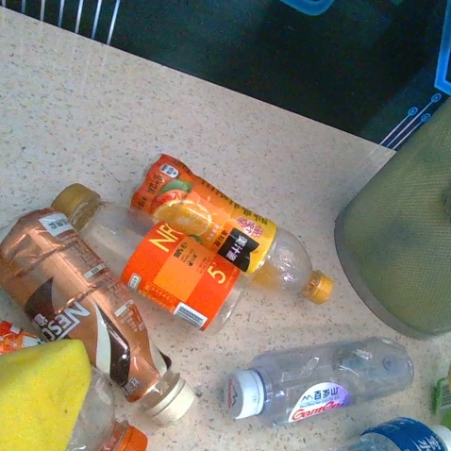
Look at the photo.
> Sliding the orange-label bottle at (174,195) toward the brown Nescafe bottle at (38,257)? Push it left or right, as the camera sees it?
left
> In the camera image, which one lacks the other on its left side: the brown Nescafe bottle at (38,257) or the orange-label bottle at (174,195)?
the brown Nescafe bottle
